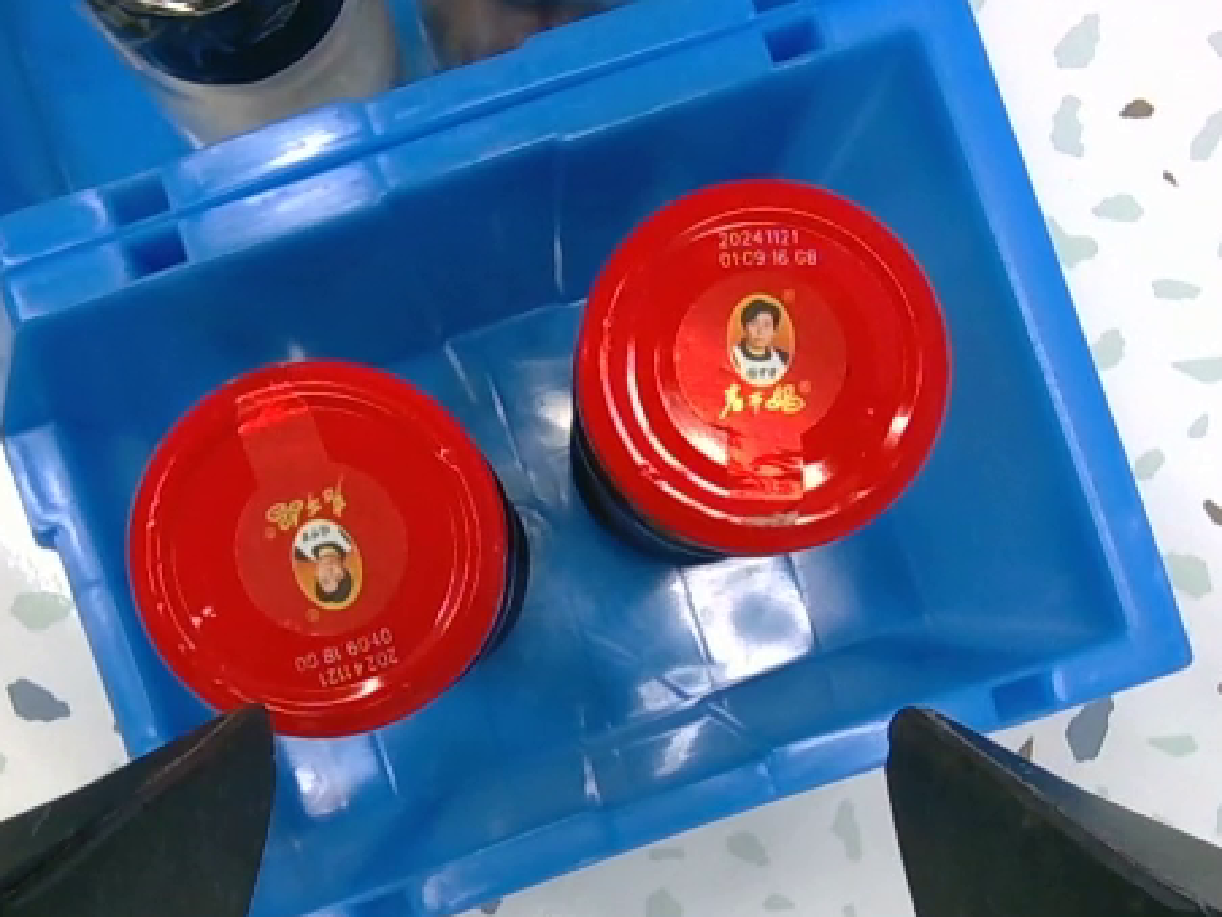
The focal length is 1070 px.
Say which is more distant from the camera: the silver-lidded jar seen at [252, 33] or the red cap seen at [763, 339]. The silver-lidded jar.
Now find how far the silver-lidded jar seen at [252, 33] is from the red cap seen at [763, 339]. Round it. 0.13 m.
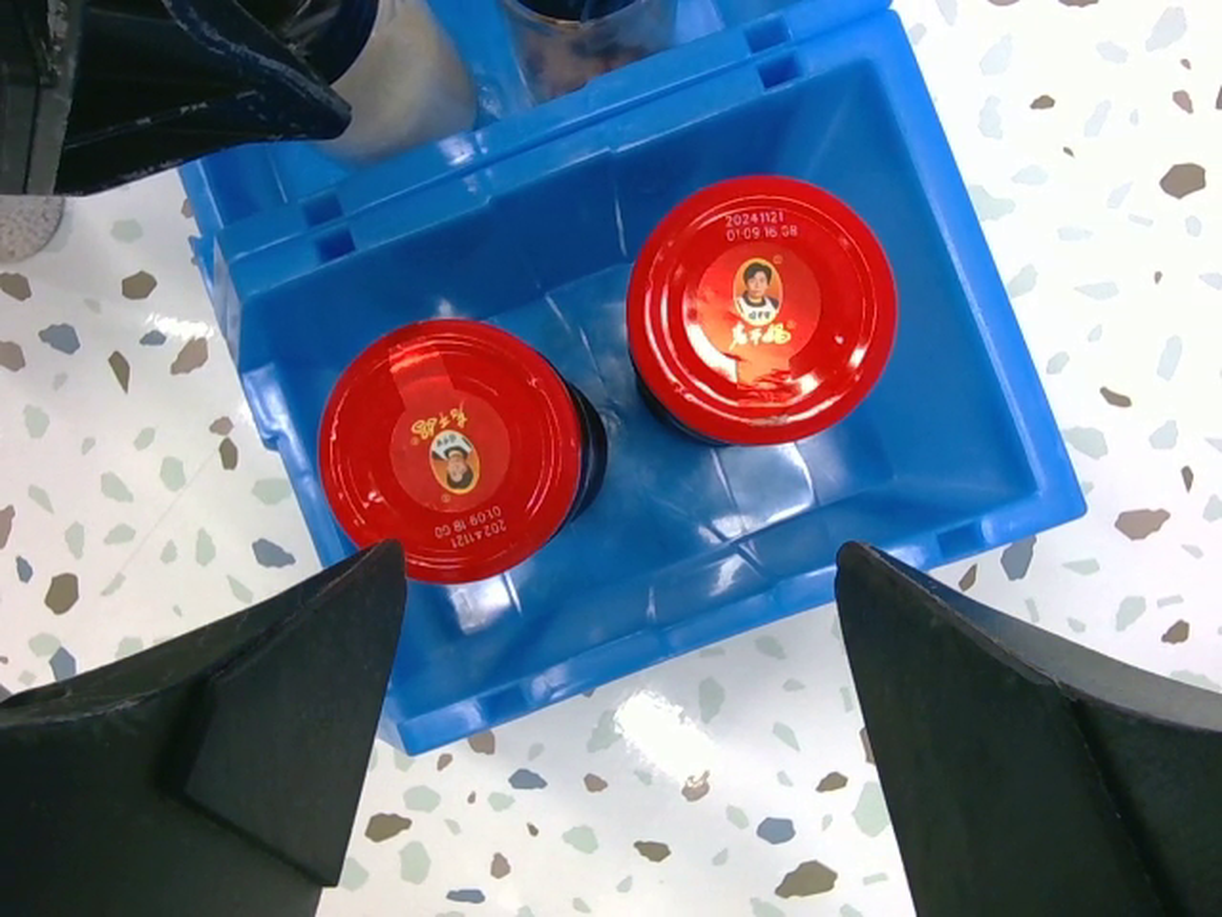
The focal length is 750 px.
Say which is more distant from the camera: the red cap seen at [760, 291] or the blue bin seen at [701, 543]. The blue bin.
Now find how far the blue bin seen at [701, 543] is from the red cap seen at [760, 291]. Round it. 0.15 m.
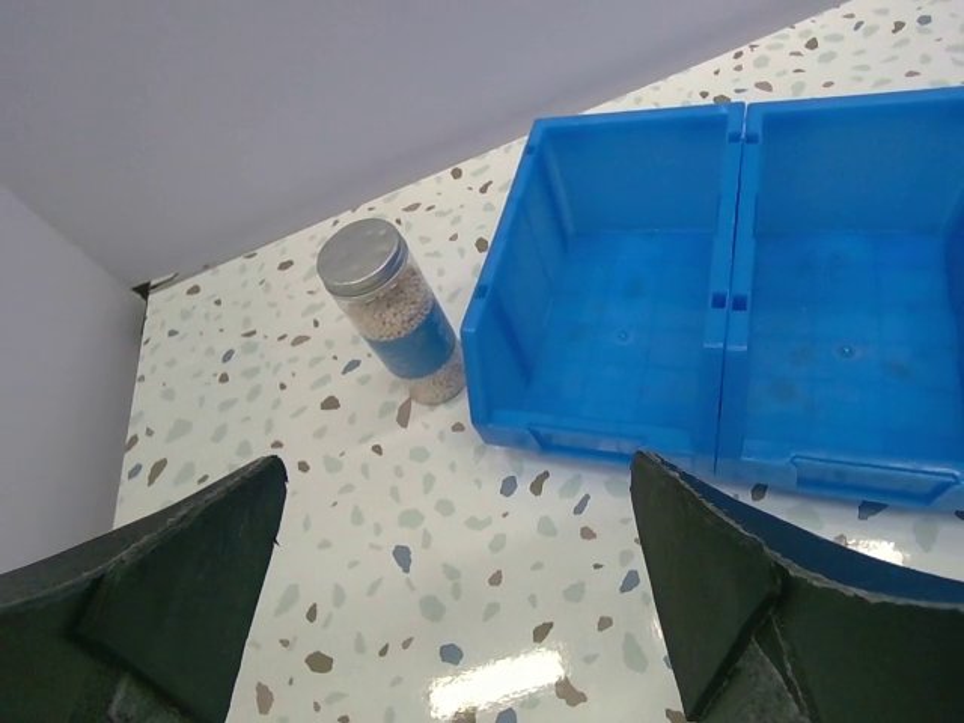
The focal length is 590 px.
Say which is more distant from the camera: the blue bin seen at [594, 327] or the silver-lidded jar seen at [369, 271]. The blue bin.
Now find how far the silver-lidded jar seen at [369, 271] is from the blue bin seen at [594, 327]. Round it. 0.19 m.
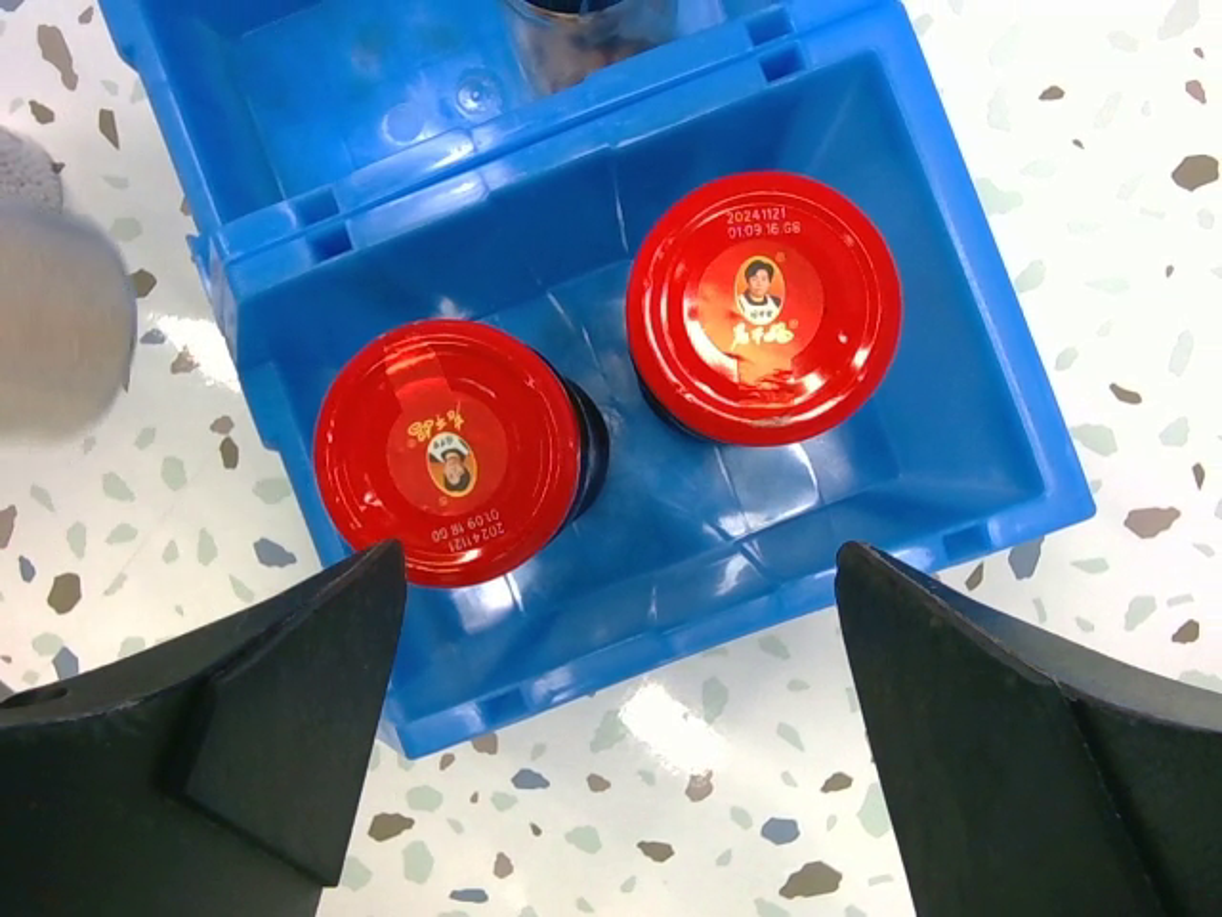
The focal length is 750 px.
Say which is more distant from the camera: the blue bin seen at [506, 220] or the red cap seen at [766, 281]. The blue bin.
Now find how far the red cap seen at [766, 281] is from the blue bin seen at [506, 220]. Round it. 0.09 m.
